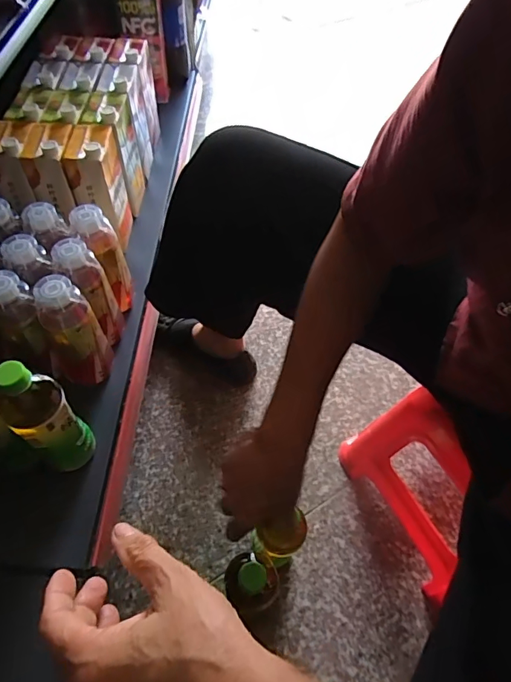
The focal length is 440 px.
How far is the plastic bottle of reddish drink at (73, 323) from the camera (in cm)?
63.0
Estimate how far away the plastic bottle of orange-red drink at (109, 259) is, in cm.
71.4
